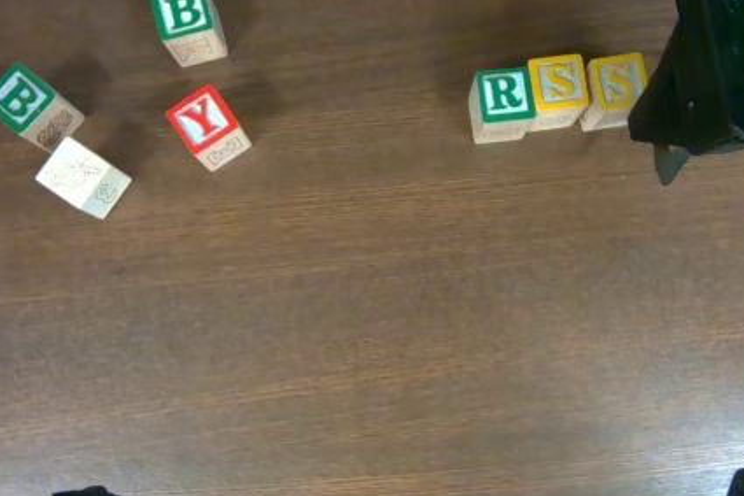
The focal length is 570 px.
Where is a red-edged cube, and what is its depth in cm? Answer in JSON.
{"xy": [202, 118], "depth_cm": 30.8}
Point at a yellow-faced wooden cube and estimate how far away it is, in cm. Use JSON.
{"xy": [559, 86], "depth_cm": 31.3}
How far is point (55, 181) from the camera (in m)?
0.304
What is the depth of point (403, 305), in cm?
33.5
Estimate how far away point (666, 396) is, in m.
0.335
